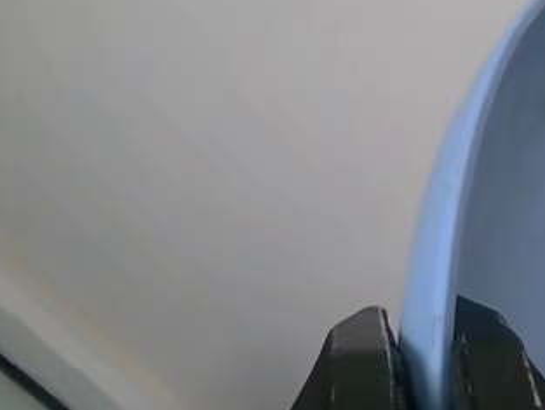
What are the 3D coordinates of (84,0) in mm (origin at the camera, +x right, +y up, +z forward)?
(-233, 253, 919)

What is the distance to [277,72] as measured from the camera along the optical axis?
0.816 metres

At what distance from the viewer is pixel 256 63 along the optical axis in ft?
2.709

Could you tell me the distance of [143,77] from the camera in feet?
3.084

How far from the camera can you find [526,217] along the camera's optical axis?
0.413 feet

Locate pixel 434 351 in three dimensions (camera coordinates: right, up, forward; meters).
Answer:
(0.018, -0.016, 0.073)

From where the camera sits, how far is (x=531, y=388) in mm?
68

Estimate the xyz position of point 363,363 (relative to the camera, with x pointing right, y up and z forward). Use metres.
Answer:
(0.010, -0.017, 0.073)

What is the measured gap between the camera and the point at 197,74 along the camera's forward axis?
88.3 cm

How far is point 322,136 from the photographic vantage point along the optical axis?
82.8 cm

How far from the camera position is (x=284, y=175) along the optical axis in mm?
901

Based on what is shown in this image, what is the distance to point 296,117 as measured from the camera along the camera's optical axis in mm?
836
